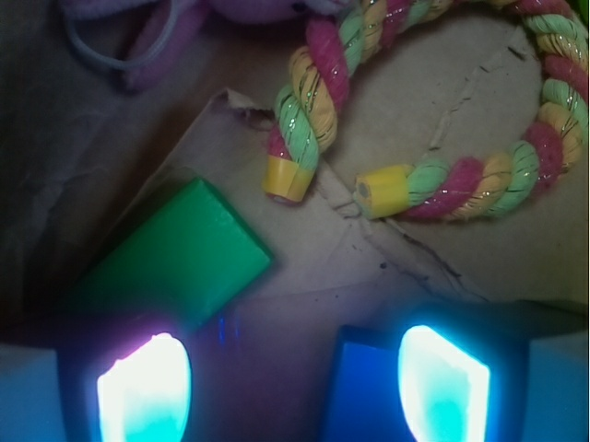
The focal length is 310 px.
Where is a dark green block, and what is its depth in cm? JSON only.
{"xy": [195, 253], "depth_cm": 8.3}
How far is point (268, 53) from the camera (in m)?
0.092
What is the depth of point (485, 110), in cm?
9.8
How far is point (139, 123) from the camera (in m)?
0.090
